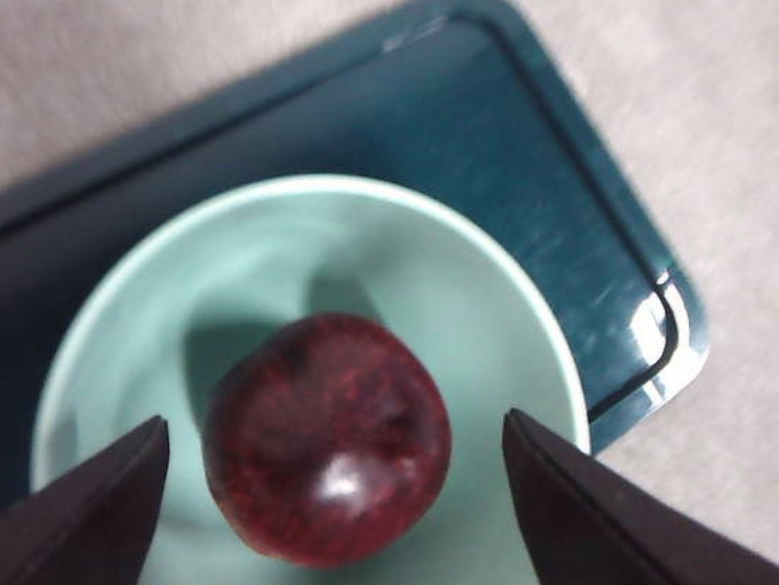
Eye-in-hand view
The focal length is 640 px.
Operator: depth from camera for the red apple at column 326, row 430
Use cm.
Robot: 13.9 cm
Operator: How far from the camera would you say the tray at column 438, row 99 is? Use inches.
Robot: 8.9 in
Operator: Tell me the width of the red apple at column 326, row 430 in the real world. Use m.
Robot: 0.058 m
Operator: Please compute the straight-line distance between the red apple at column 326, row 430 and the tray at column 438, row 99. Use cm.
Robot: 13.6 cm
